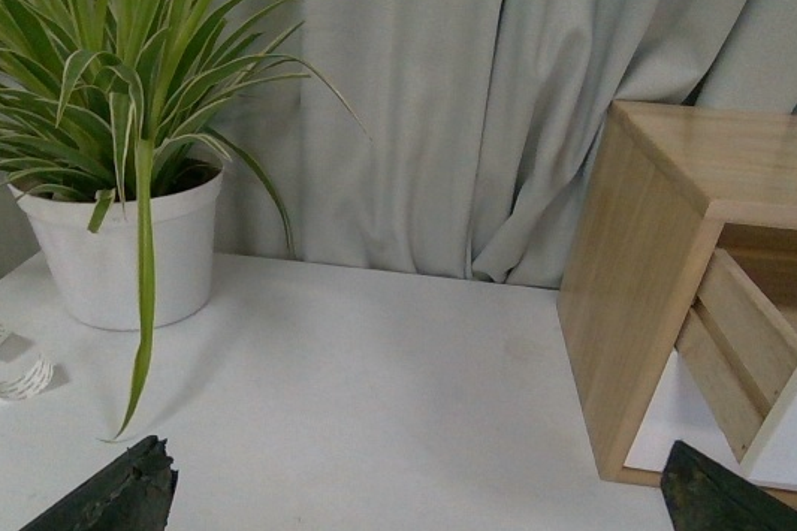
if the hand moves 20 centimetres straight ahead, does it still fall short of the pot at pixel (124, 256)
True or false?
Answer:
true
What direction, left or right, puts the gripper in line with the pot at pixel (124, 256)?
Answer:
left
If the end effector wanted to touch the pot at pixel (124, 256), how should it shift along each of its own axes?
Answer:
left by 19.5 centimetres, down by 10.9 centimetres and forward by 37.3 centimetres
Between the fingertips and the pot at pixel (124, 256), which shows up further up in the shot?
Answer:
the pot at pixel (124, 256)
